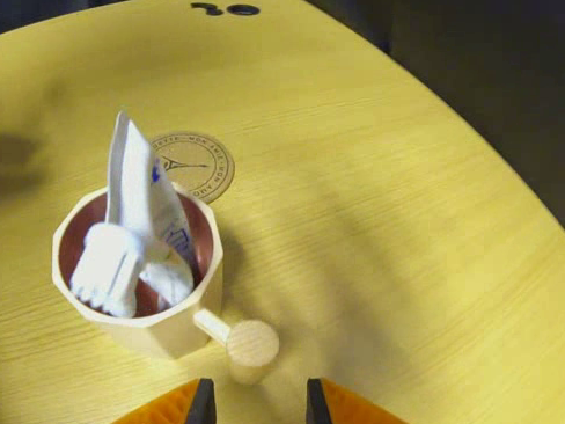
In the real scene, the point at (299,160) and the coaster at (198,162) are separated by 8 cm, point to point.
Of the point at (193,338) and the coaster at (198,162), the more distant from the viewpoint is the coaster at (198,162).
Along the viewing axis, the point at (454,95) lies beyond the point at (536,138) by 8 cm.
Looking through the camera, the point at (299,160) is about 30 cm away.
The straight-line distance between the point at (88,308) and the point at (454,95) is 39 cm.
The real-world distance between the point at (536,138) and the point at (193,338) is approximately 33 cm.
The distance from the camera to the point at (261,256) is 24 cm.
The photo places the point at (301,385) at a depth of 19 cm.
